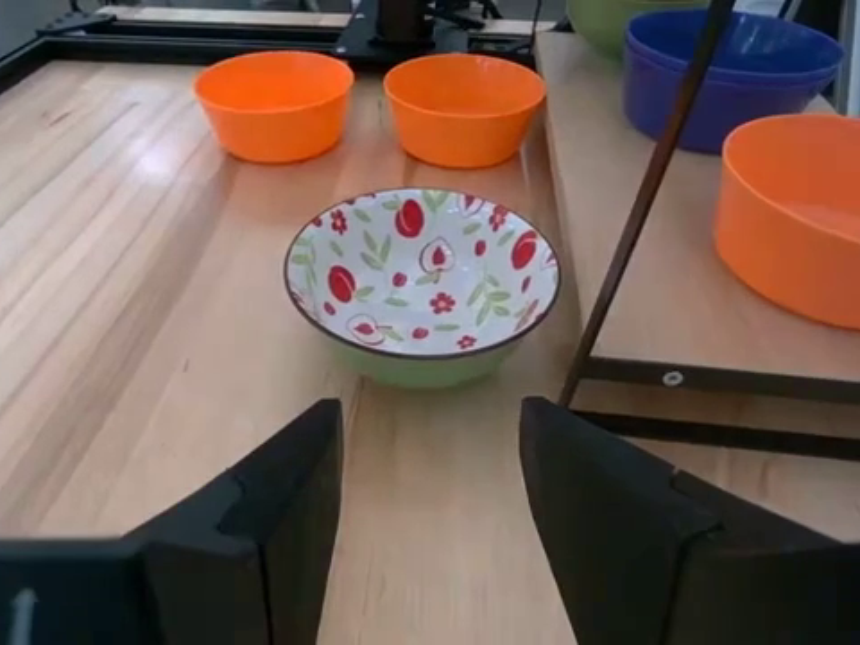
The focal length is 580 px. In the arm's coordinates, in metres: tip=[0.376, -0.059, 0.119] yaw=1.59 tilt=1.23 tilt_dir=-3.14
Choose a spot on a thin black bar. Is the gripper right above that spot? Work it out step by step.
Thin black bar: pixel (706, 52)
Going straight down, the gripper lands: below the picture
Gap right in the picture ~ 0.072 m
Gap up in the picture ~ 0.086 m
Picture right, in the arm's axes = (cos(yaw), sin(yaw)) = (cos(1.59), sin(1.59)) = (-0.019, 1.000)
Picture up, in the arm's axes = (-sin(yaw), cos(yaw)) = (-1.000, -0.019)
Move = gap right * picture right + gap up * picture up = 0.072 * (-0.019, 1.000) + 0.086 * (-1.000, -0.019) = (-0.087, 0.070) m
Target = tip + move = (0.376, -0.059) + (-0.087, 0.070) = (0.289, 0.011) m
Length of the move = sqrt((-0.087)**2 + 0.070**2) = 0.112 m
Lined up (within 0.02 m)? 0.112 >= 0.02, so no
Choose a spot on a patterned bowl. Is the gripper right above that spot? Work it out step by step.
Patterned bowl: pixel (423, 275)
Going straight down, the gripper lands: below the picture
Gap right in the picture ~ 0.014 m
Gap up in the picture ~ 0.184 m
Picture right, in the arm's axes = (cos(yaw), sin(yaw)) = (cos(1.59), sin(1.59)) = (-0.019, 1.000)
Picture up, in the arm's axes = (-sin(yaw), cos(yaw)) = (-1.000, -0.019)
Move = gap right * picture right + gap up * picture up = 0.014 * (-0.019, 1.000) + 0.184 * (-1.000, -0.019) = (-0.184, 0.011) m
Target = tip + move = (0.376, -0.059) + (-0.184, 0.011) = (0.192, -0.048) m
Length of the move = sqrt((-0.184)**2 + 0.011**2) = 0.184 m
Lined up (within 0.02 m)? 0.184 >= 0.02, so no
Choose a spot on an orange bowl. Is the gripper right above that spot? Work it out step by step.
Orange bowl: pixel (834, 212)
Going straight down, the gripper lands: below the picture
Gap right in the picture ~ 0.217 m
Gap up in the picture ~ 0.186 m
Picture right, in the arm's axes = (cos(yaw), sin(yaw)) = (cos(1.59), sin(1.59)) = (-0.019, 1.000)
Picture up, in the arm's axes = (-sin(yaw), cos(yaw)) = (-1.000, -0.019)
Move = gap right * picture right + gap up * picture up = 0.217 * (-0.019, 1.000) + 0.186 * (-1.000, -0.019) = (-0.190, 0.213) m
Target = tip + move = (0.376, -0.059) + (-0.190, 0.213) = (0.186, 0.154) m
Length of the move = sqrt((-0.190)**2 + 0.213**2) = 0.285 m
Lined up (within 0.02 m)? 0.285 >= 0.02, so no
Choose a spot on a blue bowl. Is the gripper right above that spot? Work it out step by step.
Blue bowl: pixel (774, 52)
Going straight down, the gripper lands: below the picture
Gap right in the picture ~ 0.240 m
Gap up in the picture ~ 0.320 m
Picture right, in the arm's axes = (cos(yaw), sin(yaw)) = (cos(1.59), sin(1.59)) = (-0.019, 1.000)
Picture up, in the arm's axes = (-sin(yaw), cos(yaw)) = (-1.000, -0.019)
Move = gap right * picture right + gap up * picture up = 0.240 * (-0.019, 1.000) + 0.320 * (-1.000, -0.019) = (-0.325, 0.234) m
Target = tip + move = (0.376, -0.059) + (-0.325, 0.234) = (0.051, 0.175) m
Length of the move = sqrt((-0.325)**2 + 0.234**2) = 0.400 m
Lined up (within 0.02 m)? 0.400 >= 0.02, so no
